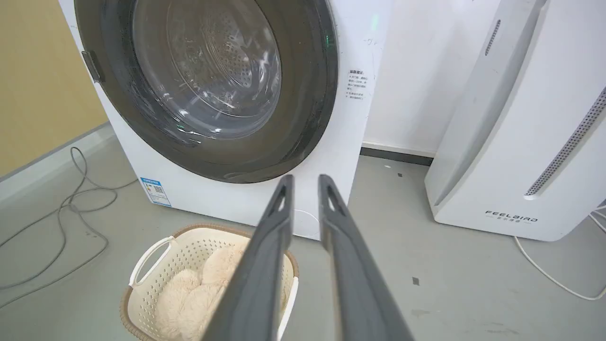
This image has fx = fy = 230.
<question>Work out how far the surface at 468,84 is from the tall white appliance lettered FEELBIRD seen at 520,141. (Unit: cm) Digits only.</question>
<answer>21.1</answer>
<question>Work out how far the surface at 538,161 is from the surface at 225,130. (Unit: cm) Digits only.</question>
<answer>74.1</answer>
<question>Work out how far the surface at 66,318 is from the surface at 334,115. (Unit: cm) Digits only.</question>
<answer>74.9</answer>
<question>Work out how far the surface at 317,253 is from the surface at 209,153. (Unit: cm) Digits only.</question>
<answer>40.2</answer>
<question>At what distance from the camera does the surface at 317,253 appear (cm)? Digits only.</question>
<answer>66.6</answer>
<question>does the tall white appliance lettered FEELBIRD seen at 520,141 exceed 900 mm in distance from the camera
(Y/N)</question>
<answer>N.</answer>
